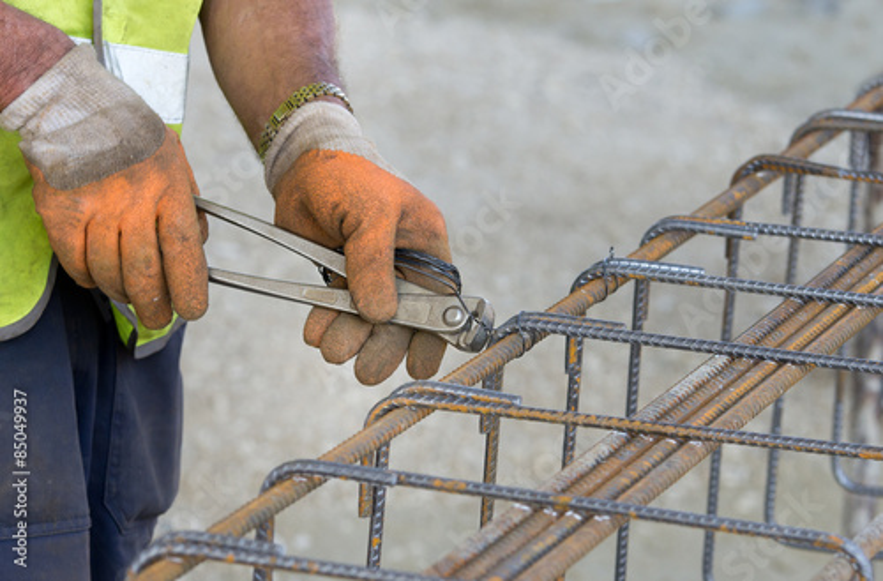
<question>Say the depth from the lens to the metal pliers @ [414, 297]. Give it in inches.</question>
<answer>That's 41.5 inches.</answer>
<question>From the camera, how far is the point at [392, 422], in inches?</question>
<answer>34.0 inches, roughly.</answer>
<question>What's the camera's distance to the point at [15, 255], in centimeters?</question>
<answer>Estimated at 103.4 centimeters.</answer>
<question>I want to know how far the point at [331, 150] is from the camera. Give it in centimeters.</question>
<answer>It's 108.0 centimeters away.</answer>
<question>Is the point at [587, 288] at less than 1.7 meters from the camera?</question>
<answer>Yes.</answer>
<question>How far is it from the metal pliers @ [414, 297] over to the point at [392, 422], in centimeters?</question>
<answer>Looks like 20.1 centimeters.</answer>
